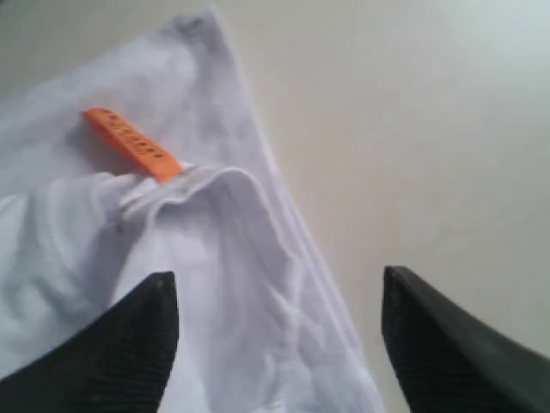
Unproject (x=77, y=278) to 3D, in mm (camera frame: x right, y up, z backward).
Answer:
(-80, -37, -175)

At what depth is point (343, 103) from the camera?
0.223m

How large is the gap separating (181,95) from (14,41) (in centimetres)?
8.5

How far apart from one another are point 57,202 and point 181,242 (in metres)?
0.054

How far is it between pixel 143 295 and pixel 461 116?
0.641ft

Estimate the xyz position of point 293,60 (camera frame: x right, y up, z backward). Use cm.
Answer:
(1.1, 6.7, -22.4)

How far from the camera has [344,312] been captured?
0.205 meters

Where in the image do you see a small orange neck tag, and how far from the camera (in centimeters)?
[133, 146], 19.3 centimeters

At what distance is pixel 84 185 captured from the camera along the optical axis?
0.176 m

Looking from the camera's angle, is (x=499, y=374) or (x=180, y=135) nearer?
(x=499, y=374)

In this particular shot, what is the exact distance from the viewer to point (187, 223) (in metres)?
0.198

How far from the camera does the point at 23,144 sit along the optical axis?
0.643ft

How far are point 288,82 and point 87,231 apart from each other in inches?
4.77

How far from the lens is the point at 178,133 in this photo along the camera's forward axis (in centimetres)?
20.6

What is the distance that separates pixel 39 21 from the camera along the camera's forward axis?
0.212m

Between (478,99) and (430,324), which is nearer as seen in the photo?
(430,324)

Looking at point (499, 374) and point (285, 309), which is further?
point (285, 309)

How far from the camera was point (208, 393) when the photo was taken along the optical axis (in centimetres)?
19.3
